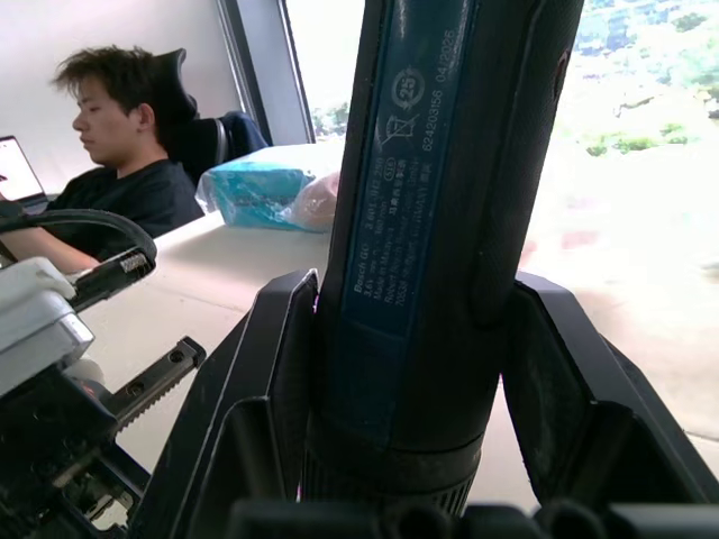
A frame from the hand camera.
Question: What is the true 3D distance from pixel (418, 37) to pixel (283, 185)?
Answer: Between pixel (418, 37) and pixel (283, 185), the distance is 424 mm.

Question: What is the true 3D distance from pixel (664, 267) to pixel (382, 340)?
Answer: Between pixel (664, 267) and pixel (382, 340), the distance is 348 mm.

Question: What is the true 3D distance from pixel (129, 70) to pixel (417, 55)?
Answer: Between pixel (129, 70) and pixel (417, 55), the distance is 1246 mm.

Question: How far does pixel (417, 55) lie from the point of view of this shot?
Answer: Pixel (417, 55) lies at roughly 65 mm from the camera.

Question: How far does pixel (418, 37) lie from the point of view of this shot?
Answer: The distance between the lens and pixel (418, 37) is 64 mm.

Question: Tell me: pixel (664, 267) or pixel (274, 171), which is nearer the camera?
Answer: Looking at pixel (664, 267) and pixel (274, 171), the camera sits closer to pixel (664, 267).

Question: Depth check: which is nearer the camera, pixel (129, 70) or pixel (283, 185)?
Answer: Of pixel (129, 70) and pixel (283, 185), the camera is closer to pixel (283, 185).

